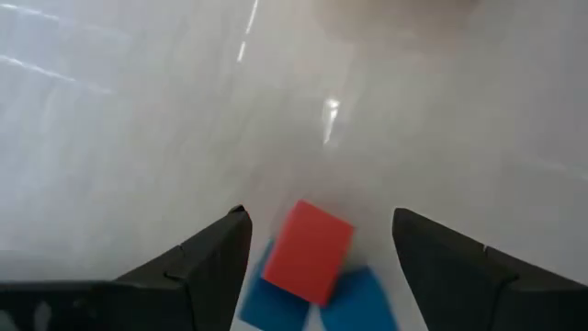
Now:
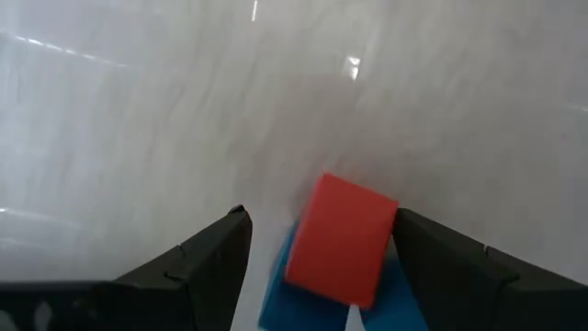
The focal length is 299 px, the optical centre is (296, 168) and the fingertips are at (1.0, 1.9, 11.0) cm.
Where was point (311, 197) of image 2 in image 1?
[288, 219]
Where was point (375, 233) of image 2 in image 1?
[337, 250]
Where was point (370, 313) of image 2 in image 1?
[325, 311]
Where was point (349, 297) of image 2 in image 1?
[312, 297]
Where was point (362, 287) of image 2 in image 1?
[322, 290]
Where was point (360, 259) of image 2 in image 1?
[321, 266]
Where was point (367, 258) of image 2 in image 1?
[328, 268]
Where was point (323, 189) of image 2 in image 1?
[300, 212]
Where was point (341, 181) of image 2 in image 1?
[313, 207]
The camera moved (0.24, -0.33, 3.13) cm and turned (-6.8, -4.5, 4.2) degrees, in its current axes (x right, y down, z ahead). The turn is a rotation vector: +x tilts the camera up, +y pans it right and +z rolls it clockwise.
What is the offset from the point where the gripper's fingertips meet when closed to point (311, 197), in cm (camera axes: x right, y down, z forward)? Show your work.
Same point in image 1: (288, 219)
Lens distortion: small
With the camera's turn undone = (288, 219) rotated by (6.8, 4.5, -4.2) degrees = (314, 183)
Shift in y = 183 − 197 = -14 px
Pixels from centre = 183 − 168 = 15 px
Depth = (focal length × move down − pixels from centre × move ahead) ÷ shift = (299 × (-0.33) − 15 × 3.13) ÷ (-14) = (-98.67 − 46.95) ÷ (-14) = -145.62 ÷ (-14) = 10.4 cm
Right of the camera = (x − centre x) × depth ÷ focal length = (311 − 296) × 10.4 ÷ 299 = 0.5 cm
Down from the camera = (y − centre y) × depth ÷ focal length = (197 − 168) × 10.4 ÷ 299 = 1.0 cm
Offset = (right, down, depth) − fingertips = (0.5, 1.0, 10.4) − (1.0, 1.9, 11.0) = (-0.5, -0.9, -0.6) cm
Is that point where the fingertips would close? maybe
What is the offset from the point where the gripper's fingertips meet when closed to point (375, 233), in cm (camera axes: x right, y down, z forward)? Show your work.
Same point in image 1: (337, 250)
Lens distortion: small
With the camera's turn undone = (337, 250) rotated by (6.8, 4.5, -4.2) degrees = (365, 210)
Shift in y = 210 − 233 = -23 px
Pixels from centre = 210 − 168 = 42 px
Depth = (focal length × move down − pixels from centre × move ahead) ÷ shift = (299 × (-0.33) − 42 × 3.13) ÷ (-23) = (-98.67 − 131.46) ÷ (-23) = -230.13 ÷ (-23) = 10.0 cm
Right of the camera = (x − centre x) × depth ÷ focal length = (375 − 296) × 10.0 ÷ 299 = 2.6 cm
Down from the camera = (y − centre y) × depth ÷ focal length = (233 − 168) × 10.0 ÷ 299 = 2.2 cm
Offset = (right, down, depth) − fingertips = (2.6, 2.2, 10.0) − (1.0, 1.9, 11.0) = (1.6, 0.3, -1.0) cm
Is that point where the fingertips would close? yes
